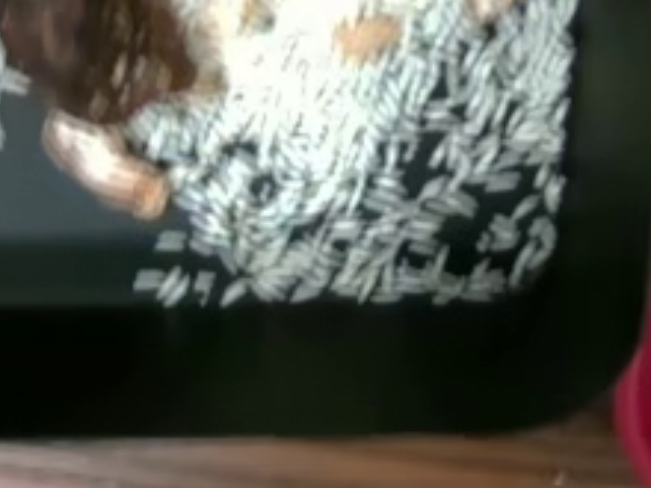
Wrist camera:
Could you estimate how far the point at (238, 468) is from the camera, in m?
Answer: 0.235 m
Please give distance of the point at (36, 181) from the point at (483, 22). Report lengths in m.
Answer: 0.095 m
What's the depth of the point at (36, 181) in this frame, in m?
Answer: 0.206 m
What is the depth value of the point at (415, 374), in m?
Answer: 0.199 m
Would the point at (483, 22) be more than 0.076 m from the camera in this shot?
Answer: yes
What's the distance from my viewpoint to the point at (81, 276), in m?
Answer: 0.214 m
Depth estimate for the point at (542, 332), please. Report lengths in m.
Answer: 0.205 m
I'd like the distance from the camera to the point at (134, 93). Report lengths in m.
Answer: 0.179 m
